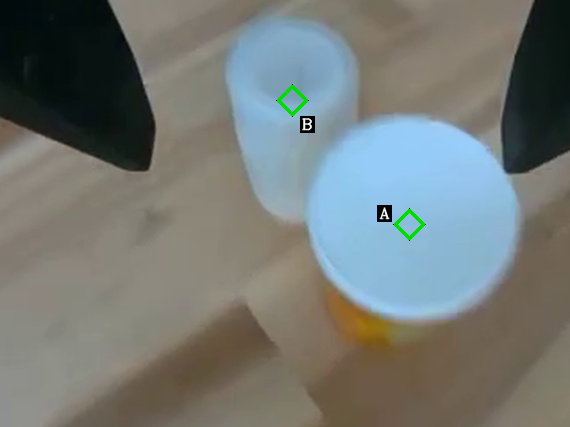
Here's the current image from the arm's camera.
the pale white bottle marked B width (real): 3.1 centimetres.
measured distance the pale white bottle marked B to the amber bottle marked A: 4.5 centimetres.
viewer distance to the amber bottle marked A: 10.8 centimetres.
